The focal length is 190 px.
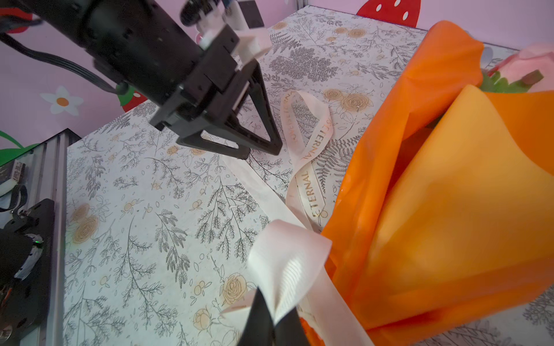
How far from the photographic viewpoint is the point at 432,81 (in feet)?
0.560

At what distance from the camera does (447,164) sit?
0.142m

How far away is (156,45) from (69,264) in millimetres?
307

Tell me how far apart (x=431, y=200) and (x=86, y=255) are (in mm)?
396

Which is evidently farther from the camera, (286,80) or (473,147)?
(286,80)

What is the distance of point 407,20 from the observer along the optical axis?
0.431 meters

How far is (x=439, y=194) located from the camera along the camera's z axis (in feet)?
0.446

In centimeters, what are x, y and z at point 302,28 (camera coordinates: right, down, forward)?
(7.4, -33.4, 49.7)

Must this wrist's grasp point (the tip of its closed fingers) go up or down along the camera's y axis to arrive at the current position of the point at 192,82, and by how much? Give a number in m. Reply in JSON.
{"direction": "up", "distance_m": 0.101}

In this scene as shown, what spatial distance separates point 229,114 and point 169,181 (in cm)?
21.8

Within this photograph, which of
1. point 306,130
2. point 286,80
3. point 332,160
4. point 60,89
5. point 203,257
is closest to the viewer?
point 203,257

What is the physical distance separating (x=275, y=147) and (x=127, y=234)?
0.787 feet

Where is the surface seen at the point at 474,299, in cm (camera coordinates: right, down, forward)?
(10.9, 6.7, 10.6)

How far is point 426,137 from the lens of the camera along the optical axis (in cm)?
17.0

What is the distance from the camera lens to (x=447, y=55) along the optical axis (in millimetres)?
176

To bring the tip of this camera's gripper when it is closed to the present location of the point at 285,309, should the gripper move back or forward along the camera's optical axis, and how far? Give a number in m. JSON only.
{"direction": "back", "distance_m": 0.027}

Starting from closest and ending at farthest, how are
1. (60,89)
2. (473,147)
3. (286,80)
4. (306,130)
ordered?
(473,147), (306,130), (286,80), (60,89)

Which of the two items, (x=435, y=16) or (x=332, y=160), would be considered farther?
(x=435, y=16)

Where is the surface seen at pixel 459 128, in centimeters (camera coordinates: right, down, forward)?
(14.1, -2.8, 14.8)

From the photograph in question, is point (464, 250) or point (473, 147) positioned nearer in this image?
point (464, 250)

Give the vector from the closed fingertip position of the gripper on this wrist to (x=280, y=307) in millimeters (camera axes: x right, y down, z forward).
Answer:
(3, -5, -27)

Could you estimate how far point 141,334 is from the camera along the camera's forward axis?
198 mm

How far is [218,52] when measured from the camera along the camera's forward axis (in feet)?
0.442

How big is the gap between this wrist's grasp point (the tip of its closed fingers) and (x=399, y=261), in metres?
0.088

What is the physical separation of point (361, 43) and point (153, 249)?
504mm

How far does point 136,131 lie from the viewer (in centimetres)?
40.0

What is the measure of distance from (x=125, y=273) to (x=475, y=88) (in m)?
0.392
